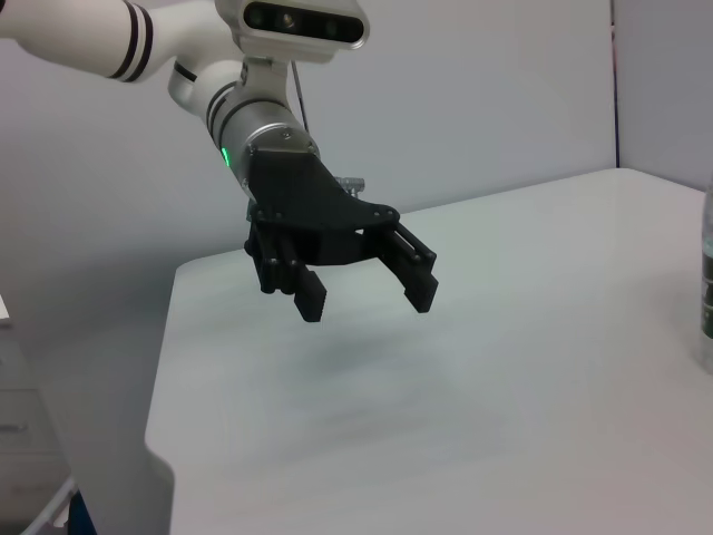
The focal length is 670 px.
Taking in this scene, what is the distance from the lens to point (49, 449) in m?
1.531

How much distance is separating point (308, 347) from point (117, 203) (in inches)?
13.99

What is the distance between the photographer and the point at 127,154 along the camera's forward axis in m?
0.770

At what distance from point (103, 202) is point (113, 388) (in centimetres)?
24.6

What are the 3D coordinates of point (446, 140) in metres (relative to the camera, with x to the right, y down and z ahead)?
(0.103, -0.161, 0.845)

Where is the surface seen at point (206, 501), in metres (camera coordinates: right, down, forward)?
(-0.093, 0.137, 0.402)

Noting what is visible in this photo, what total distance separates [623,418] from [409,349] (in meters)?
0.174

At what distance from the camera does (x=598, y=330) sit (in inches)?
20.18

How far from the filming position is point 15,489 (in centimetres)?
159.3

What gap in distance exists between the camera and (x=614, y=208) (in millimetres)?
755

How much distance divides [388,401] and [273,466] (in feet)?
0.300

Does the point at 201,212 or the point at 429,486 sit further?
the point at 201,212

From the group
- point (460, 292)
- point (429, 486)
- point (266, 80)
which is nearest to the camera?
point (429, 486)

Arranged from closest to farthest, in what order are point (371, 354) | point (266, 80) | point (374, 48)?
point (266, 80) → point (371, 354) → point (374, 48)

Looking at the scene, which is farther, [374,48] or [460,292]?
[374,48]

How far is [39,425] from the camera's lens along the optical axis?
1507mm

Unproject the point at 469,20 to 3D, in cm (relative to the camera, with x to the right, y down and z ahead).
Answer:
(12.4, -29.1, 79.6)

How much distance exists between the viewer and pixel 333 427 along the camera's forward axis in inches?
17.73

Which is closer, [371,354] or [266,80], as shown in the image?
[266,80]

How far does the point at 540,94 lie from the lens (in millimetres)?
846

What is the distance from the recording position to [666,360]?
1.511 feet

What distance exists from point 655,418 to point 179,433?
1.021 feet

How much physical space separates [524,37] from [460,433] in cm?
56.4
